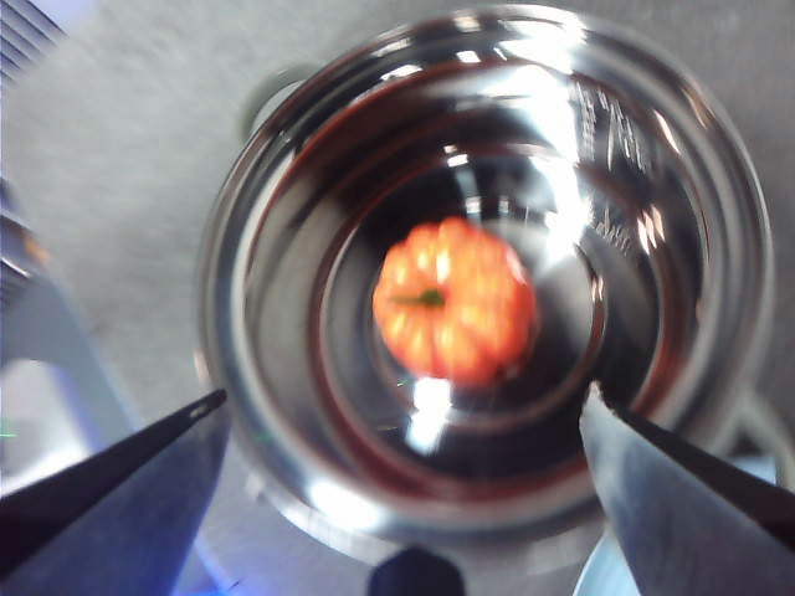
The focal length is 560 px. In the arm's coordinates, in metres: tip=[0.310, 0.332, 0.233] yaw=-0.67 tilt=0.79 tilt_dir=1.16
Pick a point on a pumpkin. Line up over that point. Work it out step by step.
Pumpkin: pixel (455, 302)
Going straight down, the gripper lands at: (483, 468)
Error right in the image ≈ -0.004 m
Error up in the image ≈ 0.066 m
Image right, in the arm's axes = (cos(yaw), sin(yaw)) = (cos(-0.67), sin(-0.67)) = (0.784, -0.621)
Image up, in the arm's axes = (-sin(yaw), cos(yaw)) = (0.621, 0.784)
Move = error right × image right + error up × image up = -0.004 × (0.784, -0.621) + 0.066 × (0.621, 0.784) = (0.038, 0.054) m
Target = tip + move = (0.310, 0.332) + (0.038, 0.054) = (0.348, 0.386) m
Length of the move = √(0.038² + 0.054²) = 0.066 m
Lined up before the move (within 0.02 m)? 0.066 ≥ 0.02, so no
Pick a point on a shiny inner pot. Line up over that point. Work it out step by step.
Shiny inner pot: pixel (256, 247)
Going straight down, the gripper lands at: (483, 468)
Error right in the image ≈ -0.098 m
Error up in the image ≈ 0.096 m
Image right, in the arm's axes = (cos(yaw), sin(yaw)) = (cos(-0.67), sin(-0.67)) = (0.784, -0.621)
Image up, in the arm's axes = (-sin(yaw), cos(yaw)) = (0.621, 0.784)
Move = error right × image right + error up × image up = -0.098 × (0.784, -0.621) + 0.096 × (0.621, 0.784) = (-0.017, 0.136) m
Target = tip + move = (0.310, 0.332) + (-0.017, 0.136) = (0.293, 0.468) m
Length of the move = √((-0.017)² + 0.136²) = 0.137 m
Lined up before the move (within 0.02 m)? 0.137 ≥ 0.02, so no
